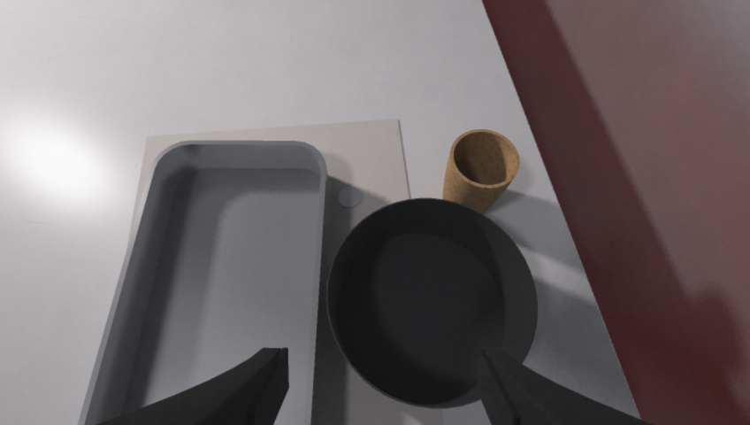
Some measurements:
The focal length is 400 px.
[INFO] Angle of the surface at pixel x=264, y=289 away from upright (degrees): 90
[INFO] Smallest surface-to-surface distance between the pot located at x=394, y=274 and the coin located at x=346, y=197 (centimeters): 5
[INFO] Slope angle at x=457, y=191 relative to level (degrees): 87
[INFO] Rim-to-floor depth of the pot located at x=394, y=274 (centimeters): 7
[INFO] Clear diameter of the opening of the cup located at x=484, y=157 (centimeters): 6
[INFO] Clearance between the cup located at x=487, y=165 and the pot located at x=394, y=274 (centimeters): 2
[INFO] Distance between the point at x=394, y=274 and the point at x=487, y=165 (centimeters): 14
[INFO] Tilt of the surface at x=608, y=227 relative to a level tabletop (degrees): 90
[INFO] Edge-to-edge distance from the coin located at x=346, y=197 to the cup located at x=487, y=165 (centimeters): 8
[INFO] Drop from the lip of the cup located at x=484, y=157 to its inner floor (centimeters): 8
